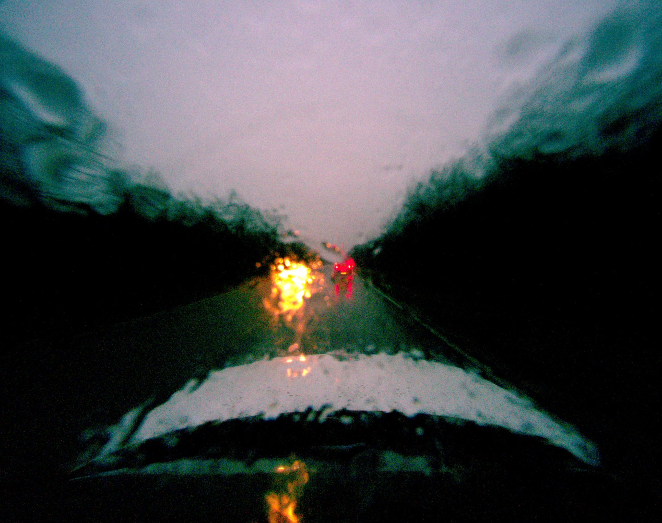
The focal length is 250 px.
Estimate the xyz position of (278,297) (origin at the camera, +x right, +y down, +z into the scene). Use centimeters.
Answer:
(-249, 161, 1074)

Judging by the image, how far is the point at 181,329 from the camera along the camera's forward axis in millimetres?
5837

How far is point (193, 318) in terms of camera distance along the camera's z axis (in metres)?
6.87

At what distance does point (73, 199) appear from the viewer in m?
9.89

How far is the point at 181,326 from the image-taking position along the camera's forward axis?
597 cm

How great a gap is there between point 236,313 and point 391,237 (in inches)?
1040

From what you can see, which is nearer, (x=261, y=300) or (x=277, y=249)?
(x=261, y=300)

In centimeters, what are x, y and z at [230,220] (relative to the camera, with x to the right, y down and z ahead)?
(-1048, -395, 2471)

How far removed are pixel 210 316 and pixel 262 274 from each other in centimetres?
2212

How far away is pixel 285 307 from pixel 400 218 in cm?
2120

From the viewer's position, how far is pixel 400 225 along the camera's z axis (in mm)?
29236

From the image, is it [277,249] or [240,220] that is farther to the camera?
[277,249]

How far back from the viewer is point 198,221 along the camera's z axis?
1823 cm

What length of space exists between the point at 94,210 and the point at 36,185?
288cm

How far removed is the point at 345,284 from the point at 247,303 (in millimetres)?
13405

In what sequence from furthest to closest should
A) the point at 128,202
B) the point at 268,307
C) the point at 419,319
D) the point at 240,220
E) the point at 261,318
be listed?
the point at 240,220, the point at 128,202, the point at 268,307, the point at 261,318, the point at 419,319

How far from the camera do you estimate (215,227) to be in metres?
21.5

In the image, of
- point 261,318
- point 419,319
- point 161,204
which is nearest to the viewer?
point 419,319

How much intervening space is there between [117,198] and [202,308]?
37.6ft

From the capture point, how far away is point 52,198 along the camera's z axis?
9.67 meters

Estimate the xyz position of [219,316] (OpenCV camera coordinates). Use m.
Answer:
(-3.39, 1.63, 7.22)

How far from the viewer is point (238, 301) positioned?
9.77m
